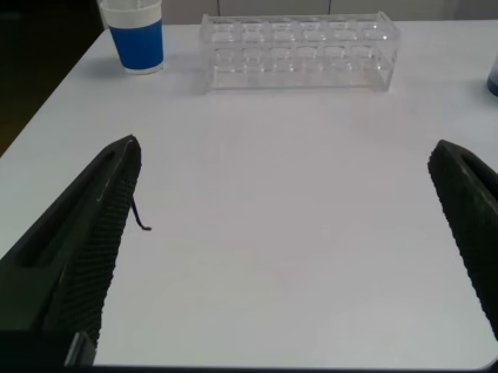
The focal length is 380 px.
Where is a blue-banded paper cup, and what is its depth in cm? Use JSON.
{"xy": [132, 13], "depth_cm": 46.8}
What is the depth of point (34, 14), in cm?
288.0
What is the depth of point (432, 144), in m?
0.40
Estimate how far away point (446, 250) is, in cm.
29.7
